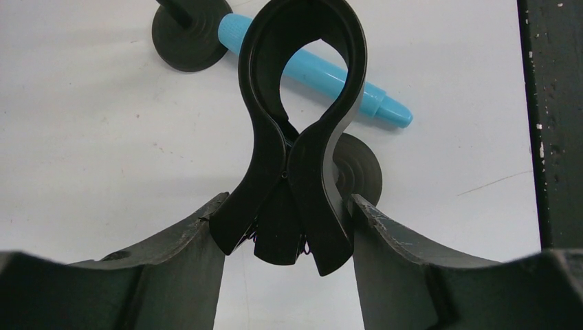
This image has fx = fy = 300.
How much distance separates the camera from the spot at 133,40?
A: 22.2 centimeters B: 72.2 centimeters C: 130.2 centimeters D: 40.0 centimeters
D: 40.0 centimeters
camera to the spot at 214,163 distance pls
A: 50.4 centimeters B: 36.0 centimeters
B: 36.0 centimeters
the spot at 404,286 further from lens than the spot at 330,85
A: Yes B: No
B: No
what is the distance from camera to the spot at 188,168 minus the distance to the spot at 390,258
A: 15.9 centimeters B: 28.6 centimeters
B: 28.6 centimeters
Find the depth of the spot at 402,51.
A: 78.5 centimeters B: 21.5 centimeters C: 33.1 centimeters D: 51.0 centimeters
C: 33.1 centimeters
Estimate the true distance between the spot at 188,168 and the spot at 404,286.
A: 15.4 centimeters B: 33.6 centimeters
B: 33.6 centimeters
